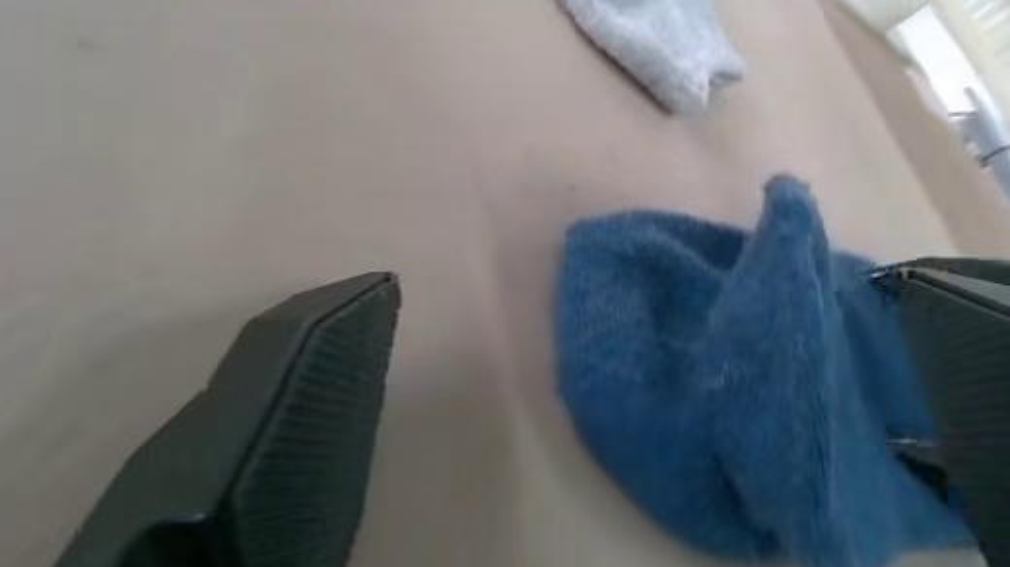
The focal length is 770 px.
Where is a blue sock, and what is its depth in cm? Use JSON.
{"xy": [731, 385], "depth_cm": 13.4}
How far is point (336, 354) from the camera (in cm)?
7.9
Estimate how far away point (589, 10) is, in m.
0.229
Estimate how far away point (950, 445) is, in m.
0.089
